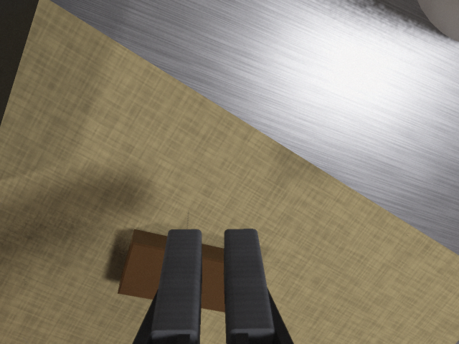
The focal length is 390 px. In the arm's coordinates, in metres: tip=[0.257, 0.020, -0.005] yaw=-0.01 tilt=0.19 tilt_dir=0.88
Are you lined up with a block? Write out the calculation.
Block: pixel (150, 266)
Where the gripper would land: (197, 188)
Error right in the image ~ -0.023 m
Error up in the image ~ -0.029 m
Image right, in the arm's axes = (cos(yaw), sin(yaw)) = (cos(-0.01), sin(-0.01)) = (1.000, -0.010)
Image up, in the arm's axes = (-sin(yaw), cos(yaw)) = (0.010, 1.000)
Move = error right * image right + error up * image up = -0.023 * (1.000, -0.010) + (-0.029) * (0.010, 1.000) = (-0.023, -0.029) m
New position = tip + move = (0.257, 0.020) + (-0.023, -0.029) = (0.234, -0.009) m
Distance to move = sqrt((-0.023)**2 + (-0.029)**2) = 0.037 m
Lined up (within 0.02 m)? 0.037 >= 0.02, so no
